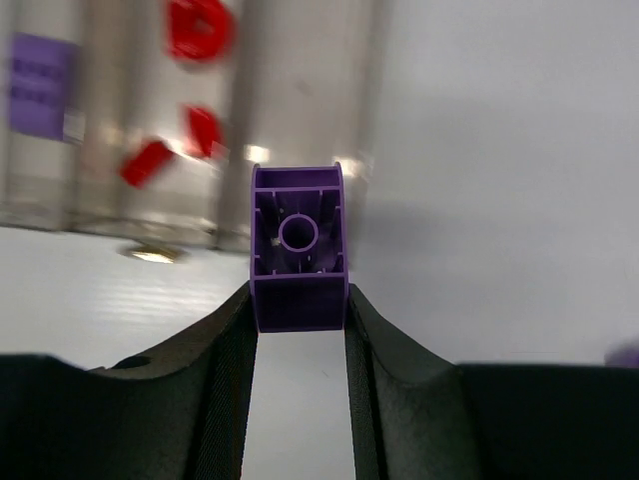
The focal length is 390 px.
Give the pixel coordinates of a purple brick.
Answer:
(298, 241)

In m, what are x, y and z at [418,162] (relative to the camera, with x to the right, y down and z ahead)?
(0.073, -0.058, 0.281)

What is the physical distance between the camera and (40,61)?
9.31 inches

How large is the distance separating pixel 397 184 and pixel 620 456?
261mm

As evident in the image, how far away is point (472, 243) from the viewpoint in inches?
11.48

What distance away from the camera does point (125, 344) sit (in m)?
0.28

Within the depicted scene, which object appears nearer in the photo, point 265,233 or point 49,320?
point 265,233

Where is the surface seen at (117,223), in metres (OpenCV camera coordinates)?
(-0.141, -0.013, 0.272)

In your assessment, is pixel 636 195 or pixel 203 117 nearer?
pixel 203 117

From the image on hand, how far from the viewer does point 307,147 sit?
0.27 meters

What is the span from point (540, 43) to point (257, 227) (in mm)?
263

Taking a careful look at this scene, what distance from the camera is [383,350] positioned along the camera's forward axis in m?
0.08

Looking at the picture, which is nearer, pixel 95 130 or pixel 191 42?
pixel 191 42

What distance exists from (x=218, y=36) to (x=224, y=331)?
21.6cm

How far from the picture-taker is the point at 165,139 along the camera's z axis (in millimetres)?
266

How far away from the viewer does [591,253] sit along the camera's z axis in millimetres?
298

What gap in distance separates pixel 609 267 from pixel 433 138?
173mm

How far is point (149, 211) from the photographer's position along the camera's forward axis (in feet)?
0.89
